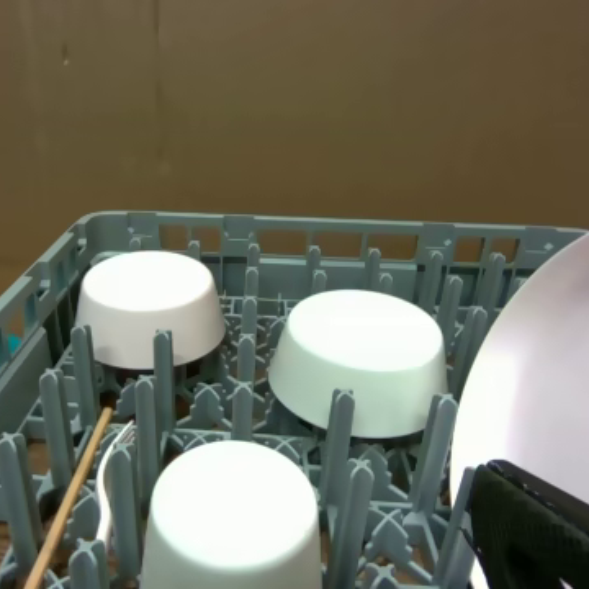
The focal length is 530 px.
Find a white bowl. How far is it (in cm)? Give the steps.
Pixel: (360, 344)
Opposite edges: (278, 343), (445, 382)
Apparent size = √((445 − 278)² + (382 − 343)²) = 171 px
Actual size ≈ 10.3 cm
Distance = focal length × actual size / apparent size = 530 × 10.3 / 171 = 31.9 cm
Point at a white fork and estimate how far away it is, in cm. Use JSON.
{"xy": [105, 521], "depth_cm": 25.7}
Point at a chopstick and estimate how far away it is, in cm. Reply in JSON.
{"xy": [54, 534], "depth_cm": 27.4}
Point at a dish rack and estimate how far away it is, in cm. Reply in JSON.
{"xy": [306, 252], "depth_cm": 50.9}
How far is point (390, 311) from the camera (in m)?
0.35
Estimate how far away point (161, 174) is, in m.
0.59
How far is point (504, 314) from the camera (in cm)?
28.7
